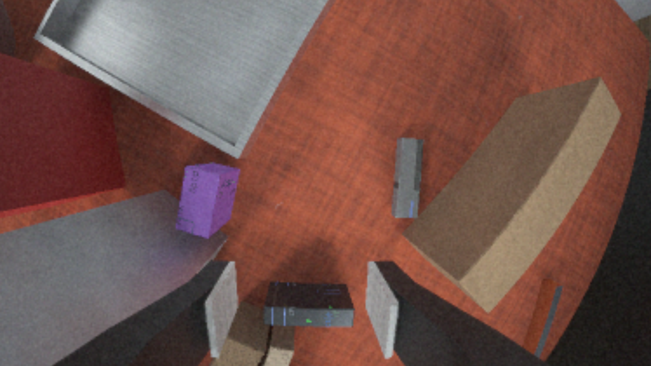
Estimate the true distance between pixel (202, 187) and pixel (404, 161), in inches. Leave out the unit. 5.3
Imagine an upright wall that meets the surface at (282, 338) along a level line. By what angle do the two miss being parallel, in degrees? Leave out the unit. 0
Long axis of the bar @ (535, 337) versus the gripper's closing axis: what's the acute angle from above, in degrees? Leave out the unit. 85
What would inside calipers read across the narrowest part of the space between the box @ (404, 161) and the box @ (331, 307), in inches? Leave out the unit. 2.5
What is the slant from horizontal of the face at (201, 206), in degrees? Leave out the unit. 0
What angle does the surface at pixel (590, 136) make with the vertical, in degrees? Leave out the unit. 90
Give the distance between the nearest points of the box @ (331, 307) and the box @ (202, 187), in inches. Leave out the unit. 2.2
